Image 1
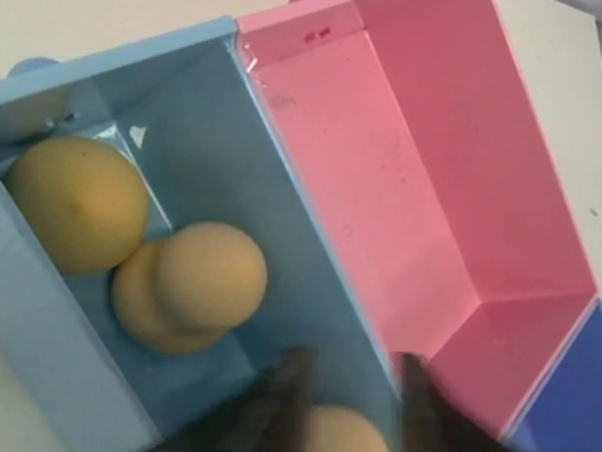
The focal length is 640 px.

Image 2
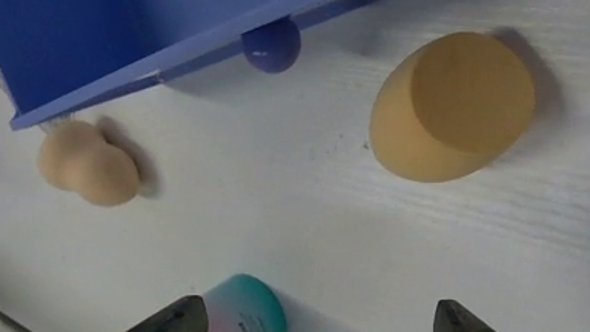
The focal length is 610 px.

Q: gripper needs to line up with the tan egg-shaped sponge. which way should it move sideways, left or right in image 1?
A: left
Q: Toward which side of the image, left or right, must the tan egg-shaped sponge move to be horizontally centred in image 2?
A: left
